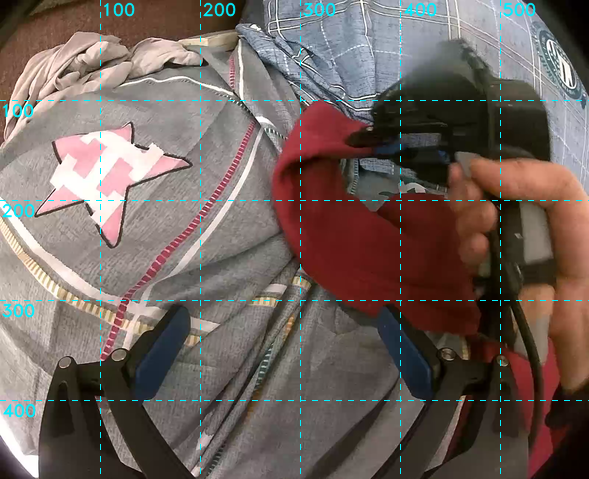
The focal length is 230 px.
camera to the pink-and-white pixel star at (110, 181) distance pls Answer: about 0.098 m
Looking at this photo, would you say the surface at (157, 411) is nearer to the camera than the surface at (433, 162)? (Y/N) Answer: Y
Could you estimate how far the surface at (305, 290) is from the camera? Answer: about 0.152 m
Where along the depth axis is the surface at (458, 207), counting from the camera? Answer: about 0.099 m
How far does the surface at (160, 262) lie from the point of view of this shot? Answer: about 0.100 m
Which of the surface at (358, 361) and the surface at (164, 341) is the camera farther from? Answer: the surface at (358, 361)
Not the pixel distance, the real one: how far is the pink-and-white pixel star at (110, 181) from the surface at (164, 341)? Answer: about 0.092 m
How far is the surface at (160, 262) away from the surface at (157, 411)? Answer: about 0.076 m
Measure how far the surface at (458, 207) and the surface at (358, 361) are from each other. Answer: about 0.111 m
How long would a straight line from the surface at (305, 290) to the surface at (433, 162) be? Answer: about 0.121 m
